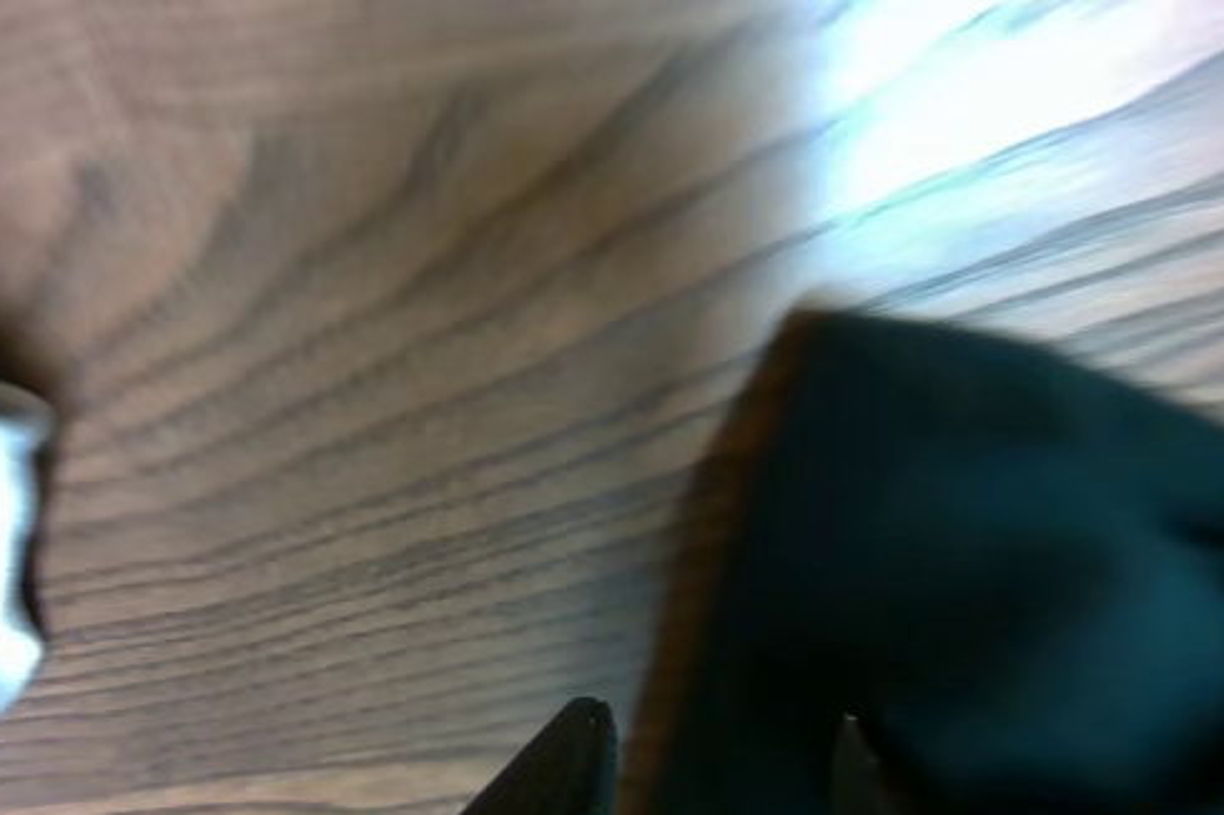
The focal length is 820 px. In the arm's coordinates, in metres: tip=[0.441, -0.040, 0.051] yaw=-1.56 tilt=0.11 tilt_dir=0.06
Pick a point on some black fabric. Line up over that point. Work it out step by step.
Black fabric: pixel (1165, 638)
Spot straight below the gripper: (726, 527)
Error right in the picture ≈ 0.085 m
Error up in the picture ≈ -0.021 m
Picture right, in the arm's axes = (cos(yaw), sin(yaw)) = (cos(-1.56), sin(-1.56)) = (0.011, -1.000)
Picture up, in the arm's axes = (-sin(yaw), cos(yaw)) = (1.000, 0.011)
Move = error right × picture right + error up × picture up = 0.085 × (0.011, -1.000) + (-0.021) × (1.000, 0.011) = (-0.020, -0.085) m
Goal = tip + move = (0.441, -0.040) + (-0.020, -0.085) = (0.421, -0.125) m
Length of the move = √((-0.020)² + (-0.085)²) = 0.087 m
Lined up already (within 0.02 m)? 0.087 ≥ 0.02, so no
